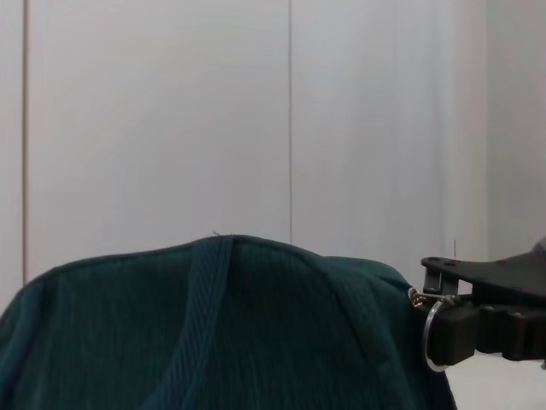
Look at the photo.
> Check which of the spot at pixel (x=33, y=23) and the spot at pixel (x=225, y=18) is farther from the camera. Answer in a sentence.
The spot at pixel (x=225, y=18) is farther.
> I want to know how far the spot at pixel (x=16, y=49) is from the camera. [inches] Tell me briefly.
Around 16.0 inches.
> Is it the spot at pixel (x=535, y=144) or the spot at pixel (x=158, y=97) that's farther from the camera? Answer in a sentence.
That's the spot at pixel (x=535, y=144).
> Looking at this photo, would you say the spot at pixel (x=122, y=49) is nearer to the camera than the spot at pixel (x=462, y=36)?
yep
> Kindly provide the distance between the spot at pixel (x=122, y=49) and the spot at pixel (x=225, y=18). [inches] Answer in a sentence.
That's roughly 6.5 inches.
> What distance is there between the spot at pixel (x=33, y=23) and the spot at pixel (x=16, y=49) in inches? Tell me briefly.
Just about 1.1 inches.
